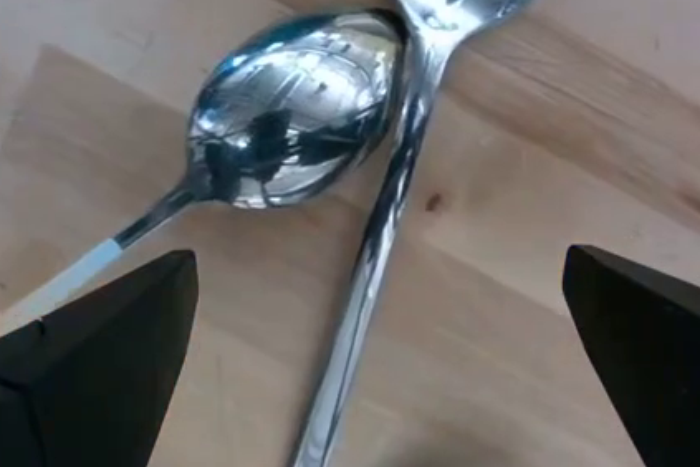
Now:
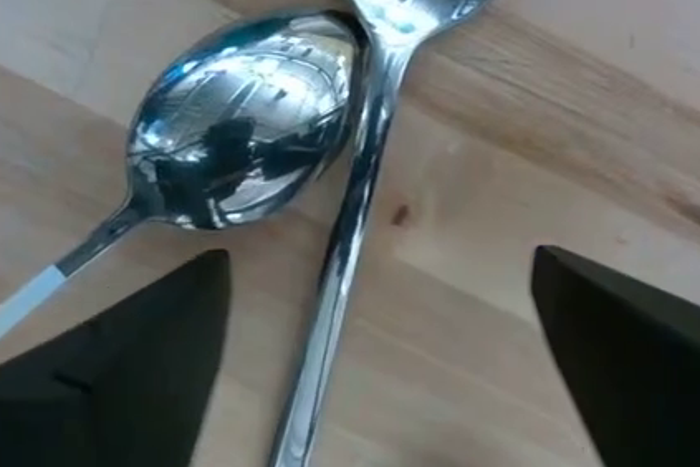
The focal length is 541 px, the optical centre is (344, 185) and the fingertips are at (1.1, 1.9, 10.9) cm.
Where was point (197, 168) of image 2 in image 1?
[245, 152]
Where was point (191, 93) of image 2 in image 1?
[241, 84]
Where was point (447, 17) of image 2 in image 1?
[490, 18]
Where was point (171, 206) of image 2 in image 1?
[219, 187]
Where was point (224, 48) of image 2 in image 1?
[271, 43]
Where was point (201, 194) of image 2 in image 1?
[247, 177]
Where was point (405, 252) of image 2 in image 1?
[436, 237]
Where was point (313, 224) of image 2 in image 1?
[352, 209]
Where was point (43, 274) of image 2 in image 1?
[100, 246]
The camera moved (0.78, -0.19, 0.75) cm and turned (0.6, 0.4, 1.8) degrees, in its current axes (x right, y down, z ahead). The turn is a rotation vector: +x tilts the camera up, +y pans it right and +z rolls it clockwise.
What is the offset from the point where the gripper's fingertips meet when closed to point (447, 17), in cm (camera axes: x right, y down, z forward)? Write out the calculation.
In image 1: (490, 18)
Lens distortion: small
Corrected for the turn = (490, 18) rotated by (-0.6, -0.4, -1.8) degrees = (480, 20)
Parallax in x = 480 − 447 = 33 px
Pixels from centre = 480 − 344 = 136 px
Depth = (focal length × move right − pixels from centre × move ahead) ÷ parallax = (541 × 0.78 − 136 × 0.75) ÷ 33 = (421.98 − 102) ÷ 33 = 319.98 ÷ 33 = 9.7 cm
Right of the camera = (x − centre x) × depth ÷ focal length = (447 − 344) × 9.7 ÷ 541 = 1.8 cm
Down from the camera = (y − centre y) × depth ÷ focal length = (17 − 185) × 9.7 ÷ 541 = -3.0 cm
Offset = (right, down, depth) − fingertips = (1.8, -3.0, 9.7) − (1.1, 1.9, 10.9) = (0.7, -4.9, -1.2) cm
Is that point where the fingertips would close? no
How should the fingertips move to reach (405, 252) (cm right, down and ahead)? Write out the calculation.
In image 1: (436, 237)
Lens distortion: small
Corrected for the turn = (436, 237) rotated by (-0.6, -0.4, -1.8) degrees = (434, 240)
Parallax in x = 434 − 405 = 29 px
Pixels from centre = 434 − 344 = 90 px
Depth = (focal length × move right − pixels from centre × move ahead) ÷ parallax = (541 × 0.78 − 90 × 0.75) ÷ 29 = (421.98 − 67.5) ÷ 29 = 354.48 ÷ 29 = 12.2 cm
Right of the camera = (x − centre x) × depth ÷ focal length = (405 − 344) × 12.2 ÷ 541 = 1.4 cm
Down from the camera = (y − centre y) × depth ÷ focal length = (252 − 185) × 12.2 ÷ 541 = 1.5 cm
Offset = (right, down, depth) − fingertips = (1.4, 1.5, 12.2) − (1.1, 1.9, 10.9) = (0.3, -0.4, 1.3) cm
Is that point where the fingertips would close? maybe
